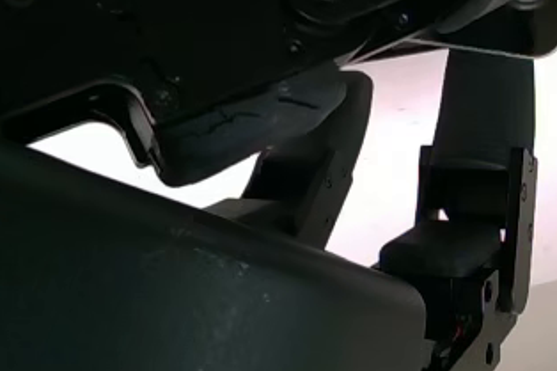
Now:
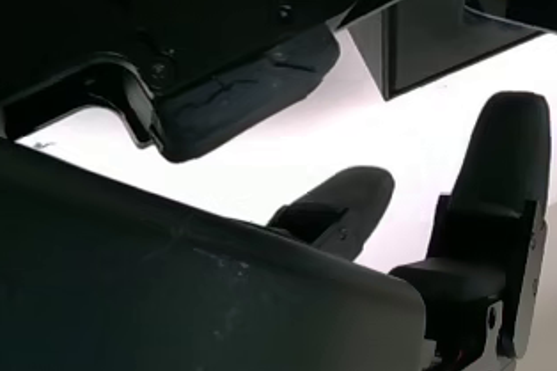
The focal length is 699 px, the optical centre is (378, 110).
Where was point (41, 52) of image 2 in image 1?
on the gripper
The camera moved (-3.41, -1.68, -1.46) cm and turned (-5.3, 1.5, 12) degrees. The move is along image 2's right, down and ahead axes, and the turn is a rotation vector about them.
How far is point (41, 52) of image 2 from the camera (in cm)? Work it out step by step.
In image 1: it moves with the camera, so can't triangulate
Depth ≈ 7.2 cm
